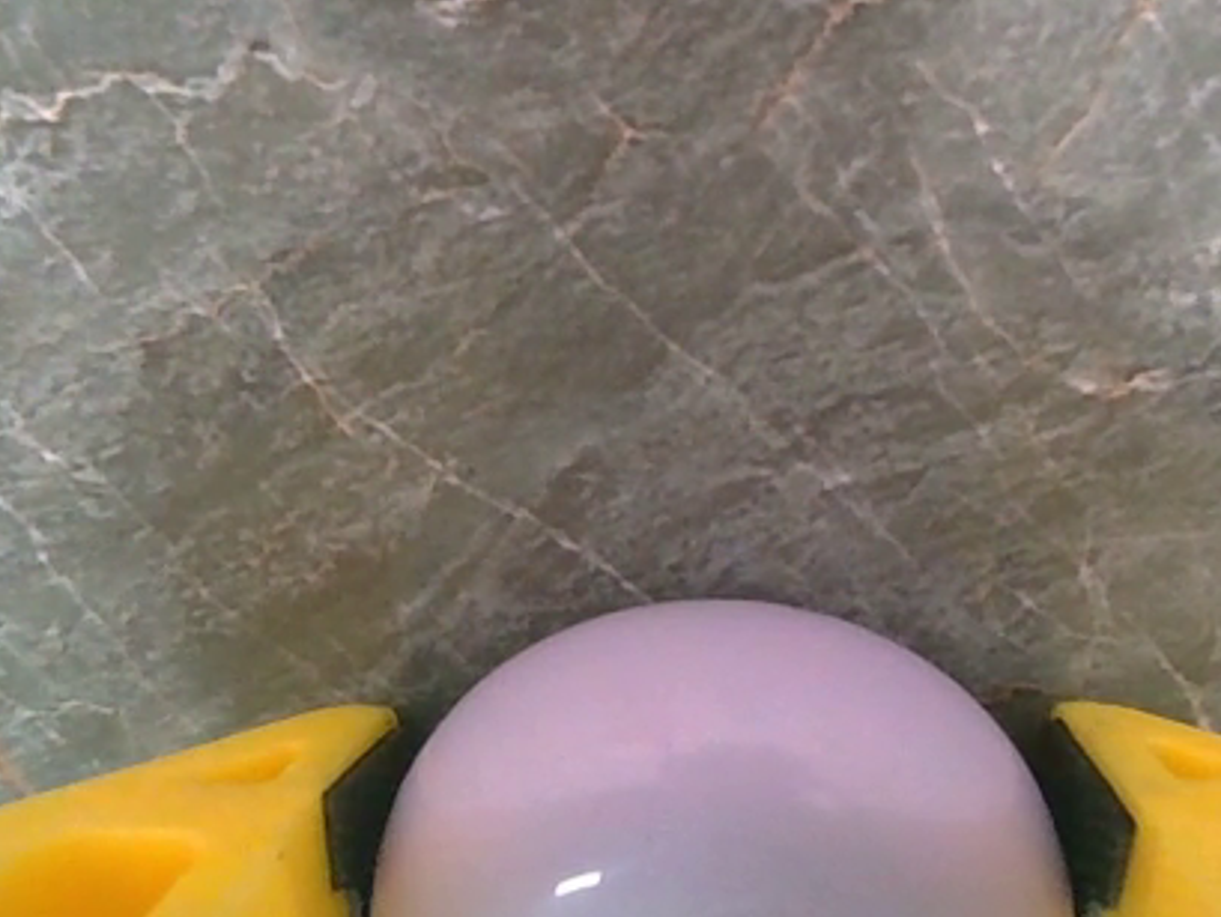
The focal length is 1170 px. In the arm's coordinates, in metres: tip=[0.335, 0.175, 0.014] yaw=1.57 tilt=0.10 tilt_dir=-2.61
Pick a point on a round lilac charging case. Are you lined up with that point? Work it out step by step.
Round lilac charging case: at (723, 834)
Where the gripper would land: (724, 755)
Gap right in the image ≈ 0.000 m
Gap up in the image ≈ 0.010 m, ignoring height (the point only appears below the landing spot because of the viewpoint)
Image right, in the arm's axes = (cos(yaw), sin(yaw)) = (cos(1.57), sin(1.57)) = (0.001, 1.000)
Image up, in the arm's axes = (-sin(yaw), cos(yaw)) = (-1.000, 0.001)
Move = gap right * image right + gap up * image up = 0.000 * (0.001, 1.000) + 0.010 * (-1.000, 0.001) = (-0.010, 0.000) m
New position = tip + move = (0.335, 0.175) + (-0.010, 0.000) = (0.325, 0.175) m
Distance to move = sqrt((-0.010)^2 + 0.000^2) = 0.010 m
Lined up (within 0.02 m)? 0.010 < 0.02, so yes
